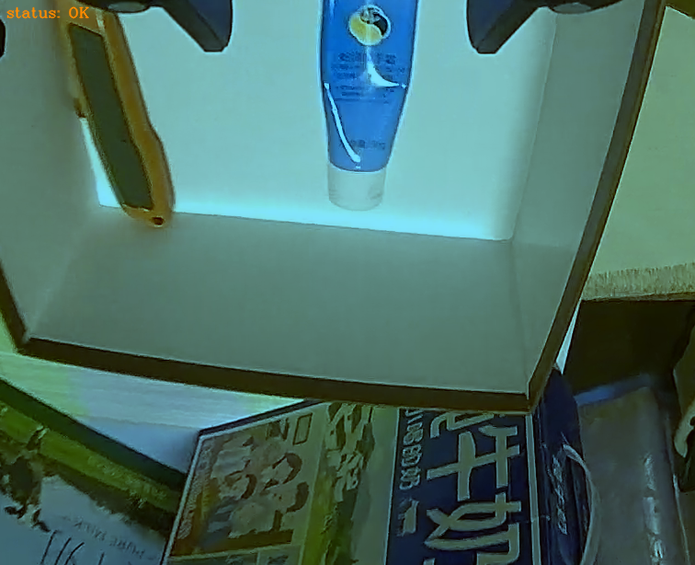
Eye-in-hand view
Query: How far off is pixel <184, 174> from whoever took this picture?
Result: 364 mm
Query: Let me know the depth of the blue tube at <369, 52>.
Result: 293 mm
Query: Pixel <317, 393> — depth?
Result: 301 mm
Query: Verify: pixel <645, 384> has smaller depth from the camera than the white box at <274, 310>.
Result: no
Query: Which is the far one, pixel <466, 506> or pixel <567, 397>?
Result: pixel <567, 397>
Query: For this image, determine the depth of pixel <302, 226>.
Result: 374 mm
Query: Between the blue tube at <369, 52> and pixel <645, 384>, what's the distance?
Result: 1510 mm
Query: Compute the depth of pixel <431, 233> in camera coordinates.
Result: 374 mm
